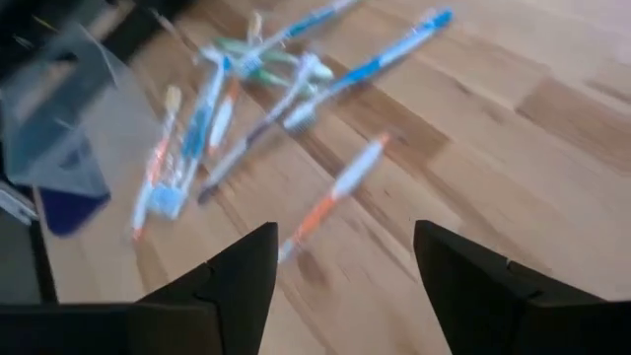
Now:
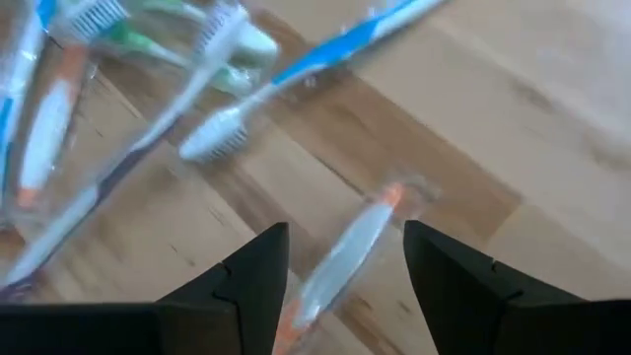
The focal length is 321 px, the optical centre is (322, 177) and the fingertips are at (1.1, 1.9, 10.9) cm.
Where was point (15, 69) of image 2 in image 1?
[212, 93]
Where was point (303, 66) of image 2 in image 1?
[344, 81]
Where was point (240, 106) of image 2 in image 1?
[312, 103]
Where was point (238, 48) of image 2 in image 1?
[312, 75]
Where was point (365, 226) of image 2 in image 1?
[367, 154]
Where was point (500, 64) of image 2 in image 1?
[449, 74]
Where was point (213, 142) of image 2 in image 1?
[299, 121]
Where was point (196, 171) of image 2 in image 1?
[291, 136]
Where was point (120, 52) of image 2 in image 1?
[256, 82]
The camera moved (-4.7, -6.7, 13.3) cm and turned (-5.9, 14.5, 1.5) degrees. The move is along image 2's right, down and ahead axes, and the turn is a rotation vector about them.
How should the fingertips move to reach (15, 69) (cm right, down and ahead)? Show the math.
Match in image 1: (212, 93)
Lens distortion: small
Corrected for the turn = (212, 93) rotated by (5.9, -14.5, -1.5) degrees = (101, 47)
Parallax in x = 101 − 15 = 86 px
Pixels from centre = 101 − 322 = -221 px
Depth = (focal length × move right − pixels from centre × move ahead) / parallax = (321 × (-4.7) − (-221) × 13.3) / 86 = (-1508.7 − (-2939.3)) / 86 = 1430.6 / 86 = 16.6 cm
Right of the camera ≈ -16.1 cm
Down from the camera ≈ -5.6 cm
Offset = (right, down, depth) − fingertips = (-16.1, -5.6, 16.6) − (1.1, 1.9, 10.9) = (-17.2, -7.5, 5.7) cm
Between the fingers? no
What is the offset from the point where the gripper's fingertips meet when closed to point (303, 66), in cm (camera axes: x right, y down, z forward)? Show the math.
Match in image 1: (344, 81)
Lens distortion: small
Corrected for the turn = (344, 81) rotated by (5.9, -14.5, -1.5) degrees = (258, 42)
Parallax in x = 258 − 303 = -45 px
Pixels from centre = 258 − 322 = -64 px
Depth = (focal length × move right − pixels from centre × move ahead) / parallax = (321 × (-4.7) − (-64) × 13.3) / (-45) = (-1508.7 − (-851.2)) / (-45) = -657.5 / (-45) = 14.6 cm
Right of the camera = (x − centre x) × depth / focal length = (303 − 322) × 14.6 / 321 = -0.9 cm
Down from the camera = (y − centre y) × depth / focal length = (66 − 177) × 14.6 / 321 = -5.0 cm
Offset = (right, down, depth) − fingertips = (-0.9, -5.0, 14.6) − (1.1, 1.9, 10.9) = (-2.0, -6.9, 3.7) cm
Between the fingers? no
